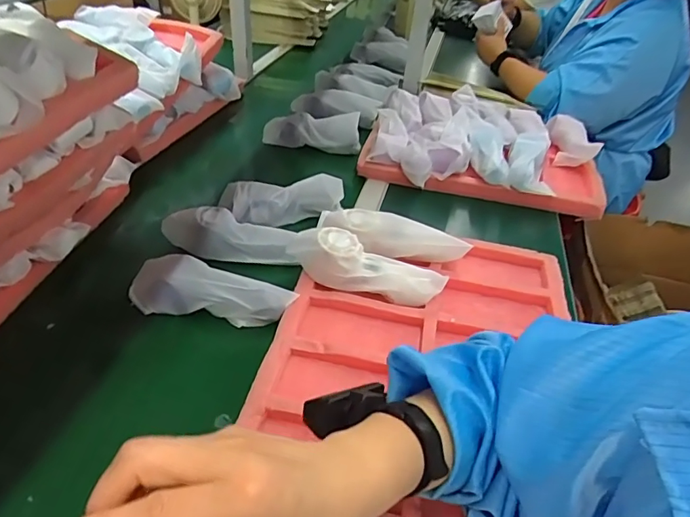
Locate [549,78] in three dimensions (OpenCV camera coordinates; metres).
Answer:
(0.526, -0.462, 1.263)

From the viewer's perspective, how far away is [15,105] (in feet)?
1.60

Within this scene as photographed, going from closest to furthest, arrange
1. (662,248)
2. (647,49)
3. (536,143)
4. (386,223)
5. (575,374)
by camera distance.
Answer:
1. (575,374)
2. (386,223)
3. (536,143)
4. (647,49)
5. (662,248)

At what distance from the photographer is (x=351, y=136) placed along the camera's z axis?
3.207 ft

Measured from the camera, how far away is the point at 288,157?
1.03m

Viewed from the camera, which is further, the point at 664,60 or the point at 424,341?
the point at 664,60

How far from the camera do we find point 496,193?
874 mm

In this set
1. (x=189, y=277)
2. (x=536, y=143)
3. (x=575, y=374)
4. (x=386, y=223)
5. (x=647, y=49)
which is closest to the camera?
(x=575, y=374)

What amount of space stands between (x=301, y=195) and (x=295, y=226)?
0.05m

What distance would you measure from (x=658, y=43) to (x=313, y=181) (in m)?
0.95

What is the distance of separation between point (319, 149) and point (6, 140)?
1.951ft

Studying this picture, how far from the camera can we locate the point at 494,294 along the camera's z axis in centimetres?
64.3

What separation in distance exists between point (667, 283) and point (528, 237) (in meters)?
0.94

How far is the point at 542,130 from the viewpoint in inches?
39.14

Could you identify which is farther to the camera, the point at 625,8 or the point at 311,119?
the point at 625,8

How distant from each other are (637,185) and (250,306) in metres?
1.30

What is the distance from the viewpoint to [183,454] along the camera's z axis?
22.9cm

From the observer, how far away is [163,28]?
1066 mm

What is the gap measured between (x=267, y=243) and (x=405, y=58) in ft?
3.53

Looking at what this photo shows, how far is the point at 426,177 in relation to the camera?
86.8cm

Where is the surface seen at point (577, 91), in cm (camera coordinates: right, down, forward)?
(57.6, -41.4, 121.9)

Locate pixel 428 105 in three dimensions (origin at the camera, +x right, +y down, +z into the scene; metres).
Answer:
(0.177, -0.324, 1.042)

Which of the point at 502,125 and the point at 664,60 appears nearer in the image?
the point at 502,125
